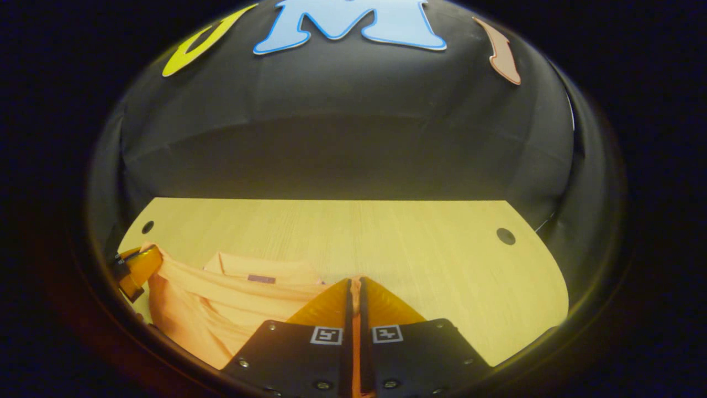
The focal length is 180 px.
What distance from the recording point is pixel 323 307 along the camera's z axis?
0.303ft

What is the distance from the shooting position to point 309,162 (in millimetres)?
301

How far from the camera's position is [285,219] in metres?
0.289

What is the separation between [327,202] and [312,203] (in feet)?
0.094

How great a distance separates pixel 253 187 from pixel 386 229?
0.277 m

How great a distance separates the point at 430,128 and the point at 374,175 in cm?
14.7

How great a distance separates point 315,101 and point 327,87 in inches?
1.32

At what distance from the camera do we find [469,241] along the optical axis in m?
0.260

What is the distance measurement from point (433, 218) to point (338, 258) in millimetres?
199

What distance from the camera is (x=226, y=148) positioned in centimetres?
26.3

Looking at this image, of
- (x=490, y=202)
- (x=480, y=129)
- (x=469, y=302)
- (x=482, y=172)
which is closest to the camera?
(x=469, y=302)

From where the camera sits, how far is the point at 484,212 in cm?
33.1

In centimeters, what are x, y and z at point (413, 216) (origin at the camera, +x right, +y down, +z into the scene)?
(11.0, 2.7, 31.3)

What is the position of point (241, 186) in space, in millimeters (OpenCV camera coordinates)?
(-238, -41, 315)

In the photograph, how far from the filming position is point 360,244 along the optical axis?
0.838 feet

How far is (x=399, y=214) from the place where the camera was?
0.317 m

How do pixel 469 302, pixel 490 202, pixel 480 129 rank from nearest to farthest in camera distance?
1. pixel 469 302
2. pixel 480 129
3. pixel 490 202

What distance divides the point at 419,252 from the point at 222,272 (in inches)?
11.43

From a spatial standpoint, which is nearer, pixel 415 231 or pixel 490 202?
pixel 415 231

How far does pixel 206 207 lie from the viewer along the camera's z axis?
29.2cm

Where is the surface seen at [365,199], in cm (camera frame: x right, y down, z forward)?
(2.4, -0.9, 35.8)

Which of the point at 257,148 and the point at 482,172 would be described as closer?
the point at 257,148

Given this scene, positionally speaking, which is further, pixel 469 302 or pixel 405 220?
pixel 405 220
